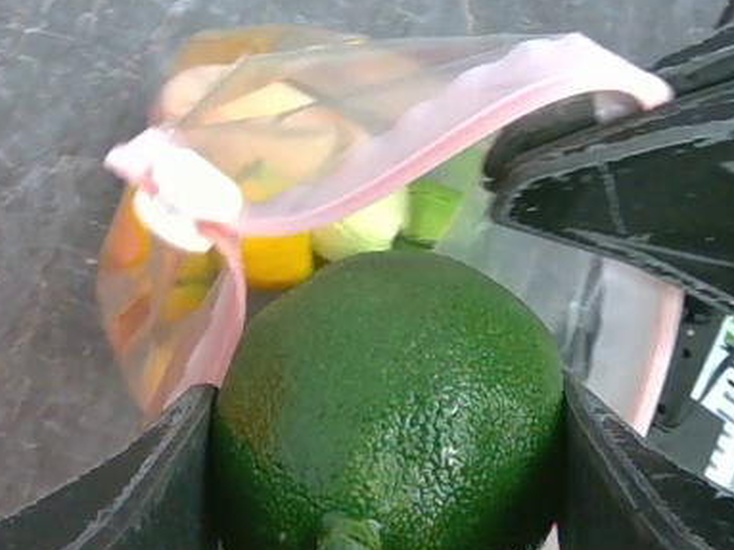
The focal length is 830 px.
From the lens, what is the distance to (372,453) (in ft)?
0.365

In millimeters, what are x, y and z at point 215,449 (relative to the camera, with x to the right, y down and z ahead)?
(-22, 26, 123)

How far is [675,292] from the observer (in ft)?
0.507

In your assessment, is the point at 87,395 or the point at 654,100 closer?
the point at 654,100

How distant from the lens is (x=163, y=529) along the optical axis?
0.096 meters

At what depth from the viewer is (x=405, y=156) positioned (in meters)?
0.133

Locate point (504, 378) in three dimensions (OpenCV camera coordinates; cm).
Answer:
(2.0, 1.5, 12.1)

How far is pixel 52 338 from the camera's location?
398mm

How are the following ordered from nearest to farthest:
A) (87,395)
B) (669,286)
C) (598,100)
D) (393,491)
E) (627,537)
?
(627,537), (393,491), (598,100), (669,286), (87,395)

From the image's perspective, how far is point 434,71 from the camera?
143mm

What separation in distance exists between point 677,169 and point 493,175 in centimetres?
3.0

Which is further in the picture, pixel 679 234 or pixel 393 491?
pixel 679 234

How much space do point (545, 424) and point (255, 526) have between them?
0.146 feet

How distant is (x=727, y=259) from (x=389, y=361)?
6.8cm

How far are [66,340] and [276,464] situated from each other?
314 mm

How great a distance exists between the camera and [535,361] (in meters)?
0.126

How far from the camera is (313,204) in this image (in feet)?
0.451

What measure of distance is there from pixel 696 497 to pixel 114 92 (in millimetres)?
410

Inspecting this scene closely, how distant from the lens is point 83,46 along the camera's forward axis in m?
0.446

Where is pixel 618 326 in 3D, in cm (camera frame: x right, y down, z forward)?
(5.0, 1.0, 16.2)

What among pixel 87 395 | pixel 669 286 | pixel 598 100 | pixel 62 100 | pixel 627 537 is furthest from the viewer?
pixel 62 100

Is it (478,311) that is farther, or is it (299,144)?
(299,144)

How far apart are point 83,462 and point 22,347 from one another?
6.1 centimetres
